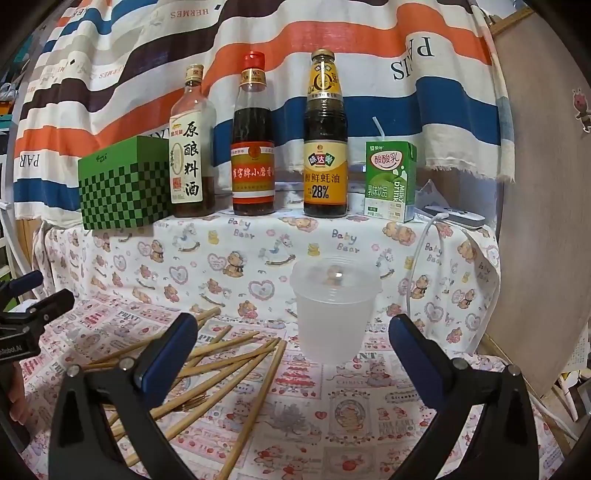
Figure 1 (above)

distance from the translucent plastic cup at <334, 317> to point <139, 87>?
The translucent plastic cup at <334, 317> and point <139, 87> sit about 19.1 in from each other.
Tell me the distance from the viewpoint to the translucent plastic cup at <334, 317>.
The translucent plastic cup at <334, 317> sits 8.0 in from the camera.
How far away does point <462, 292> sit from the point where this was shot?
The z-distance from the camera to point <462, 292> is 11.0 in.
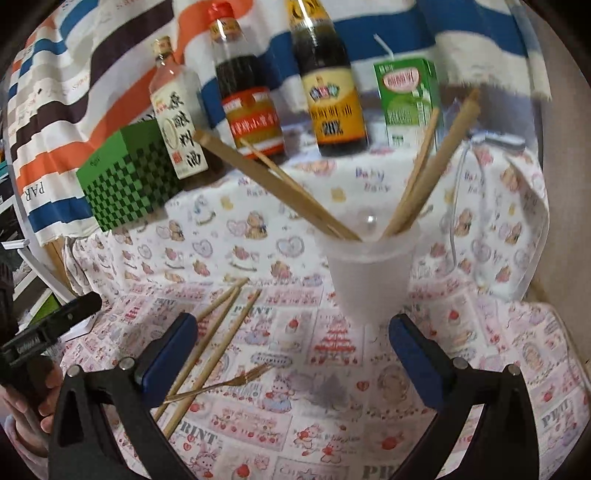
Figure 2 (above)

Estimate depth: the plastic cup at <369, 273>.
The photo places the plastic cup at <369, 273> at a depth of 6.8 in.
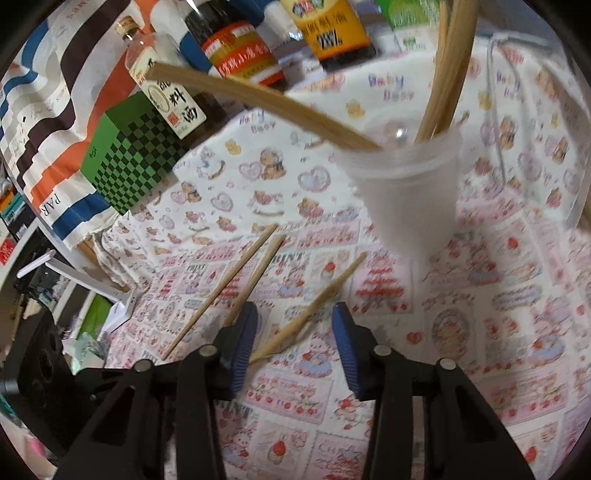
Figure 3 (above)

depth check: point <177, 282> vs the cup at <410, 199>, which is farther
Between point <177, 282> and the cup at <410, 199>, the one lying at greater depth is point <177, 282>.
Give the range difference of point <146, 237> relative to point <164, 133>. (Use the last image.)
From the viewpoint, point <146, 237> is farther than point <164, 133> by approximately 5.7 in.
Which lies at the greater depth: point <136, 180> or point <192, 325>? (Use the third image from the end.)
Of point <136, 180> and point <192, 325>, the more distant from the viewpoint is point <136, 180>.
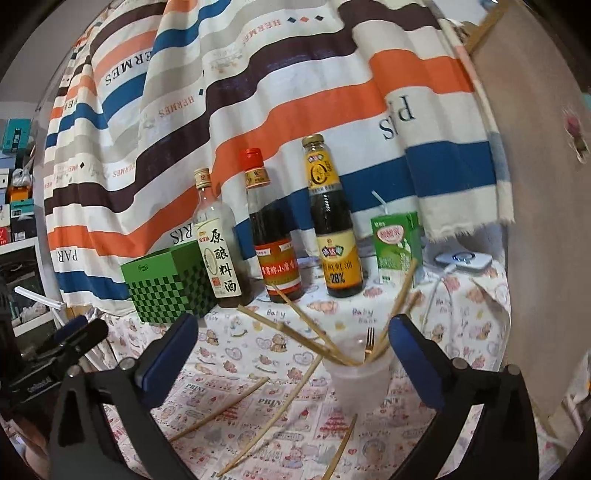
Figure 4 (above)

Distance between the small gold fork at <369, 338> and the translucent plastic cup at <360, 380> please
The translucent plastic cup at <360, 380> lies at a distance from the small gold fork at <369, 338> of about 3.3 in.
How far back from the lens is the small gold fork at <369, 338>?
From the lens, the small gold fork at <369, 338> is about 11.9 in away.
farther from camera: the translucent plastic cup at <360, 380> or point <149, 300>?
Measured from the camera, the farther of the translucent plastic cup at <360, 380> and point <149, 300> is point <149, 300>.
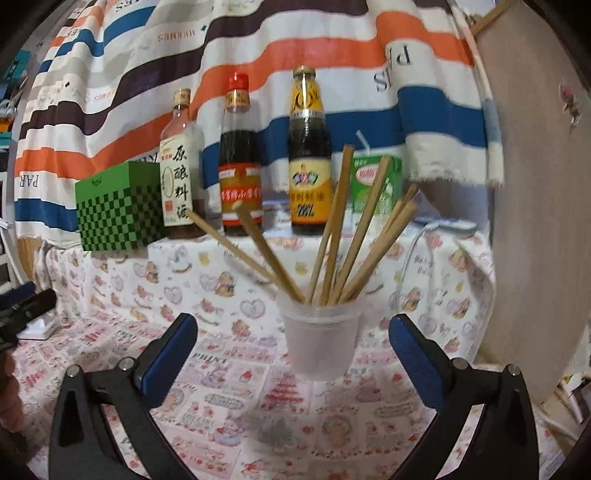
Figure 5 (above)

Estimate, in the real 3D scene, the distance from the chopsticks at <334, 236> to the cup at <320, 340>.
distance from the chopsticks at <334, 236> to the cup at <320, 340> is roughly 4.1 in
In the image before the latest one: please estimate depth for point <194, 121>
The photo places point <194, 121> at a depth of 15.5 in.
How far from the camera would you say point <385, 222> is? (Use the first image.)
From the look of it, point <385, 222> is 10.5 in from the camera.
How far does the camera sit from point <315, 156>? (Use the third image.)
The photo places point <315, 156> at a depth of 8.5 in.
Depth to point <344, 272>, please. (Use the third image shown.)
Looking through the camera, point <344, 272> is about 7.9 in away.
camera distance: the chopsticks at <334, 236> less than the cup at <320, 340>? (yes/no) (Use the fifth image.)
Yes.
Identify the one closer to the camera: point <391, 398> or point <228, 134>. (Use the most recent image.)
Out of point <391, 398> and point <228, 134>, closest to the camera is point <391, 398>.
